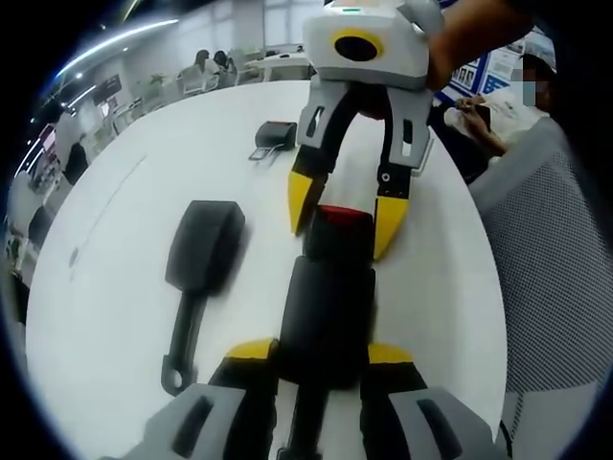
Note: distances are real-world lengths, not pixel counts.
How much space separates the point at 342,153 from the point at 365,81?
13.1 cm

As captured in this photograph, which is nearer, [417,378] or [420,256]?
[417,378]

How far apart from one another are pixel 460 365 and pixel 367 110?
23.4 cm

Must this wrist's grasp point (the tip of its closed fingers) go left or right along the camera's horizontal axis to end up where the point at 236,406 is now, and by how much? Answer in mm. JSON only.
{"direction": "left", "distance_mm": 31}

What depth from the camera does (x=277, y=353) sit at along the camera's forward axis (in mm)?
95

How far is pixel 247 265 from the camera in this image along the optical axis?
154 millimetres

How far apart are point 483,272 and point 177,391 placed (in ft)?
0.950

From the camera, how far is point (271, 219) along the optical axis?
0.586ft

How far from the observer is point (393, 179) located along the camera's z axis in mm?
129

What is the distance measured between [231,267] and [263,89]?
56.5cm

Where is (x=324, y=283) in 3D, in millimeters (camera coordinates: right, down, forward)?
(5, 22, 124)

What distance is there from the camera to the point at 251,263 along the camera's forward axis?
155mm

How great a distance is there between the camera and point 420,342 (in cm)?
12.4

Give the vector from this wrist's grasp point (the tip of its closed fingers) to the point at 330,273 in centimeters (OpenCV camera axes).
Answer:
(0.6, -4.2, 1.1)

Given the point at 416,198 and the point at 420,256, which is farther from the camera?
the point at 416,198

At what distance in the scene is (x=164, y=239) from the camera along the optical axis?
16.4 cm

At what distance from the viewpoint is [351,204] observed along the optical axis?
192mm

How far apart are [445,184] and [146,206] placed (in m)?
0.394

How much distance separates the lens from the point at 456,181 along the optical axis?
0.230 m

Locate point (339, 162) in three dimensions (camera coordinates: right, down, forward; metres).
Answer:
(0.029, -0.103, 0.229)

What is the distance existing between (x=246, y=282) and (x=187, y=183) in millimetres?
164

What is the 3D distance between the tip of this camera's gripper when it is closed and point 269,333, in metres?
0.037

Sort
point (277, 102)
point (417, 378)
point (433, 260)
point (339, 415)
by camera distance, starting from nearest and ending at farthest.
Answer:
point (417, 378), point (339, 415), point (433, 260), point (277, 102)

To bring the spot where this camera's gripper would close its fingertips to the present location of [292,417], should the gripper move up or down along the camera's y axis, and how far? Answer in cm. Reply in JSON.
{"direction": "down", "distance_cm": 4.7}

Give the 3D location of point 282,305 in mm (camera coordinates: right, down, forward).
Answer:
(-24, 41, 139)

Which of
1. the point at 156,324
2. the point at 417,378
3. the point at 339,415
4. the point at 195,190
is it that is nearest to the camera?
the point at 417,378

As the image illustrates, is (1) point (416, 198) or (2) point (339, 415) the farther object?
(1) point (416, 198)
